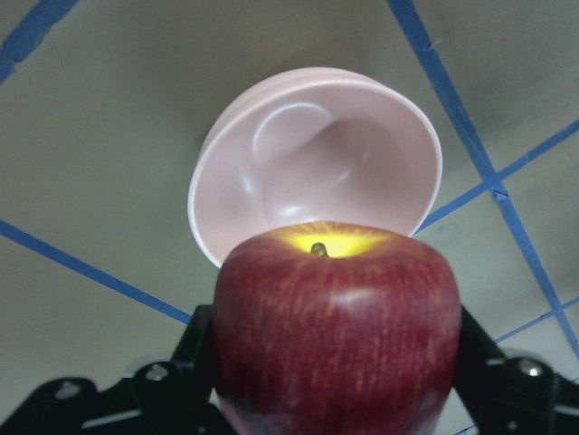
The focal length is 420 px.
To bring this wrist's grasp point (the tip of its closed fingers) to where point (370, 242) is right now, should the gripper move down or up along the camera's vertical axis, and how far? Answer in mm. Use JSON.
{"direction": "up", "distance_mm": 30}

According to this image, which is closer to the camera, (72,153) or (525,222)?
(72,153)

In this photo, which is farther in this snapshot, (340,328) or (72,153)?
(72,153)

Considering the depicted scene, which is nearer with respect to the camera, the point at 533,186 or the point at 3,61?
the point at 3,61

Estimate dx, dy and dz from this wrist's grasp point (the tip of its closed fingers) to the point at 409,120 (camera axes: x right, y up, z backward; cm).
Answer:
(4.0, 8.2, -3.4)

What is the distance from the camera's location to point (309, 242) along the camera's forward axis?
141 millimetres

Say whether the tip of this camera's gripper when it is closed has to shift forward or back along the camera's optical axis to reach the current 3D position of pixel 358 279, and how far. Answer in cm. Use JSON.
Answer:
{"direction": "back", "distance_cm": 4.7}

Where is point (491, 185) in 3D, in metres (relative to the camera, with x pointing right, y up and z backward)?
(0.136, 0.021, -0.295)

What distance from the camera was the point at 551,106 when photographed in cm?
25.9

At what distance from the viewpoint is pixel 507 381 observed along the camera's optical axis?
9.6 cm

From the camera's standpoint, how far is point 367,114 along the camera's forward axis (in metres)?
0.22

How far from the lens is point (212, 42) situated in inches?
7.71

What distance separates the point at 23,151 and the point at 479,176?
10.72 inches

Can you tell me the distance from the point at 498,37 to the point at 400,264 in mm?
167

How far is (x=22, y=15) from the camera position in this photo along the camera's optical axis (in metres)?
0.17

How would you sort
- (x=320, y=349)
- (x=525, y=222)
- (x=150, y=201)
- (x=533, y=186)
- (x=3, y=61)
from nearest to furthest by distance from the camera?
1. (x=320, y=349)
2. (x=3, y=61)
3. (x=150, y=201)
4. (x=533, y=186)
5. (x=525, y=222)

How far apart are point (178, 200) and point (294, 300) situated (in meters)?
0.16

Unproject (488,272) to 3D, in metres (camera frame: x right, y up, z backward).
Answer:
(0.165, -0.049, -0.365)

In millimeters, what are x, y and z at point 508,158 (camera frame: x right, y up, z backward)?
(141, 38, -281)

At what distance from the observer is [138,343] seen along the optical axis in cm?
33.3

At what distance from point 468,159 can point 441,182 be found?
0.86 inches

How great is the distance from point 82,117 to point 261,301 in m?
0.15

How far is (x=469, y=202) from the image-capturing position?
0.30 m

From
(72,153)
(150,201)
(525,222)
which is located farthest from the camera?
(525,222)

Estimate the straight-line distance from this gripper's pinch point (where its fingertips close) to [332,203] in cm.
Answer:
12.1

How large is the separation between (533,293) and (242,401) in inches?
14.77

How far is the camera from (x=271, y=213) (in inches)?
10.25
